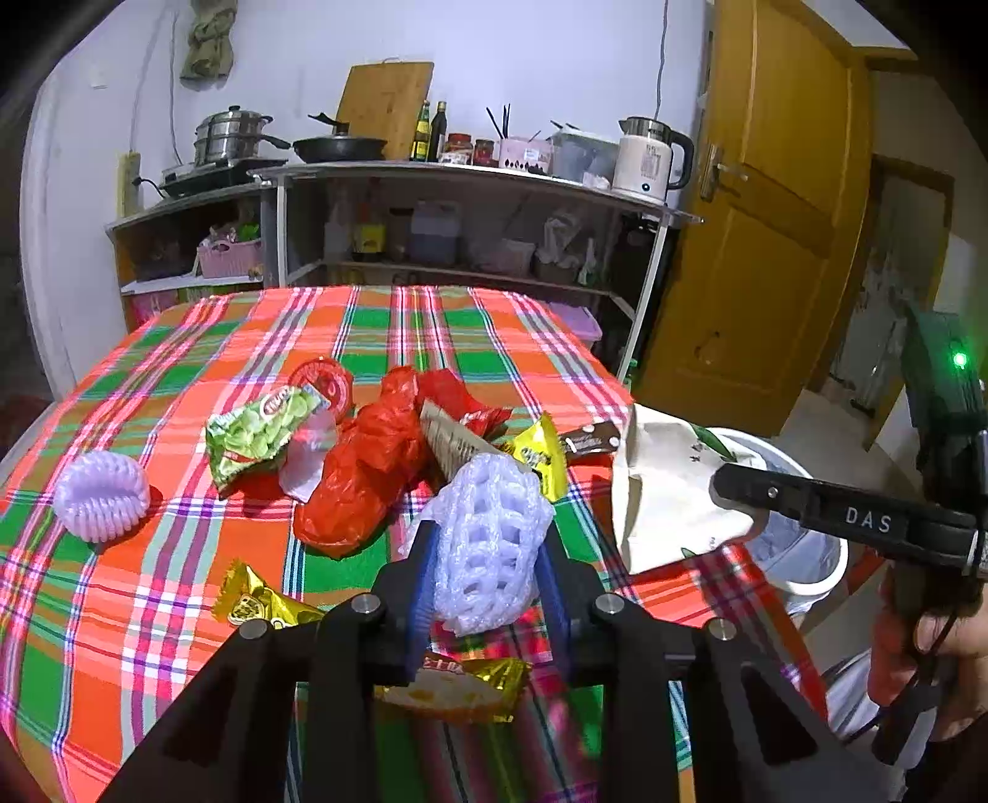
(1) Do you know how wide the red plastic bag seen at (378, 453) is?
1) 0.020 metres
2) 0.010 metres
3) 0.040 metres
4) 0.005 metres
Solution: 3
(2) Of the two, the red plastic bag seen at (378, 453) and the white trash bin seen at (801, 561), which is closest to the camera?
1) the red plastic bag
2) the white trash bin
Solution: 1
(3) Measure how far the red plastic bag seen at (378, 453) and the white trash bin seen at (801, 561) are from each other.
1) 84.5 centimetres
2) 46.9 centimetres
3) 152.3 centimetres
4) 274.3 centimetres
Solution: 2
